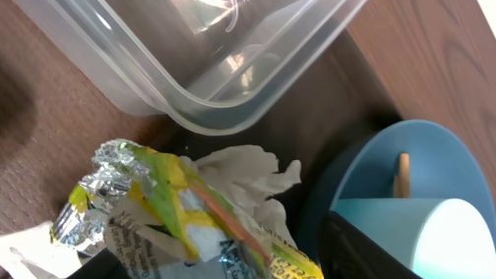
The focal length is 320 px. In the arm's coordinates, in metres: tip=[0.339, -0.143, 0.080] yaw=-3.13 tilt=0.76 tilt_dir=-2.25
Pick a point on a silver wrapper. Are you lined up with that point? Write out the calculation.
Silver wrapper: at (77, 230)
Where the gripper would land if lowered straight down: (149, 193)
Gap right in the image ≈ -0.038 m
Gap up in the image ≈ -0.007 m
Image right, in the arm's axes = (cos(yaw), sin(yaw)) = (cos(-3.13), sin(-3.13)) = (-1.000, -0.012)
Image up, in the arm's axes = (-sin(yaw), cos(yaw)) = (0.012, -1.000)
Move = gap right * image right + gap up * image up = -0.038 * (-1.000, -0.012) + (-0.007) * (0.012, -1.000) = (0.038, 0.007) m
Goal = tip + move = (0.339, -0.143) + (0.038, 0.007) = (0.377, -0.136) m
Distance to move = sqrt(0.038^2 + 0.007^2) = 0.039 m
Lined up (within 0.02 m)? 0.039 >= 0.02, so no
